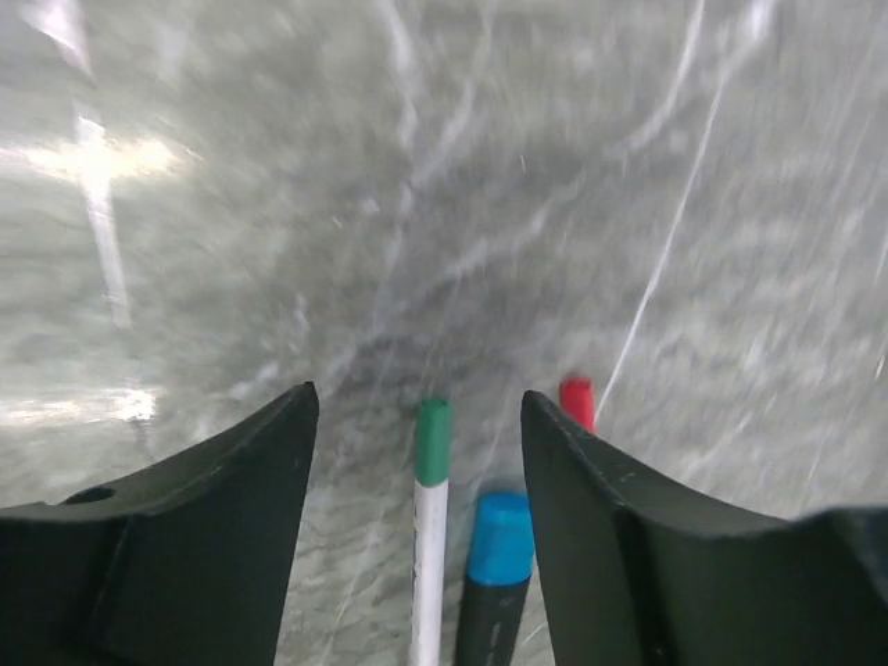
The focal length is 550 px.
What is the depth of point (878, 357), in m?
0.274
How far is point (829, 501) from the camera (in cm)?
29.1
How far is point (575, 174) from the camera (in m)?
0.198
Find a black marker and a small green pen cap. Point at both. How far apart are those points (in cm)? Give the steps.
Black marker: pixel (501, 558), depth ≈ 21.2 cm
Small green pen cap: pixel (436, 419), depth ≈ 19.7 cm
Difference in the image plane ≈ 6.2 cm
Depth difference = 21.2 − 19.7 = 1.5 cm
Straight-line distance = √(difference in the image plane² + depth difference²) = √(6.2² + 1.5²) = 6.4 cm
